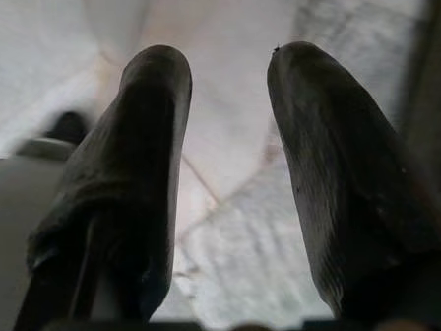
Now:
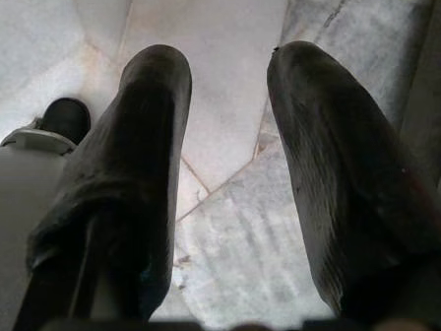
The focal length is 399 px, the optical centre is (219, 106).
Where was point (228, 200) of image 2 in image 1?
[237, 210]
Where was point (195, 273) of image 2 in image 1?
[204, 283]
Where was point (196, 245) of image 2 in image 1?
[205, 256]
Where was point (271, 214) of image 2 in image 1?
[278, 224]
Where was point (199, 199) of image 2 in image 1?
[208, 210]
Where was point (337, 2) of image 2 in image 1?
[342, 18]
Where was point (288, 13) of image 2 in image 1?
[296, 28]
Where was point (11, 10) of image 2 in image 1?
[27, 23]
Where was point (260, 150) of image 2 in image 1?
[268, 161]
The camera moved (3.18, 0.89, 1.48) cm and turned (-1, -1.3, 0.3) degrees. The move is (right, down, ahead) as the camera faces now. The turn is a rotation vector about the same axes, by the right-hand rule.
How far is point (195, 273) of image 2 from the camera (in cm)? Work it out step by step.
Match in image 1: (204, 283)
Lens distortion: small
Corrected for the turn = (204, 283) rotated by (1, 1.3, -0.3) degrees = (214, 275)
Shift in x = 214 − 195 = 19 px
Pixels from centre = 214 − 219 = -5 px
Depth = (focal length × move right − pixels from centre × move ahead) / shift = (399 × 3.18 − (-5) × 1.48) / 19 = (1268.82 − (-7.4)) / 19 = 1276.22 / 19 = 67.2 cm
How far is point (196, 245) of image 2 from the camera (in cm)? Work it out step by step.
Match in image 1: (205, 256)
Lens distortion: small
Corrected for the turn = (205, 256) rotated by (1, 1.3, -0.3) degrees = (215, 248)
Shift in x = 215 − 196 = 19 px
Pixels from centre = 215 − 219 = -4 px
Depth = (focal length × move right − pixels from centre × move ahead) / shift = (399 × 3.18 − (-4) × 1.48) / 19 = (1268.82 − (-5.92)) / 19 = 1274.74 / 19 = 67.1 cm
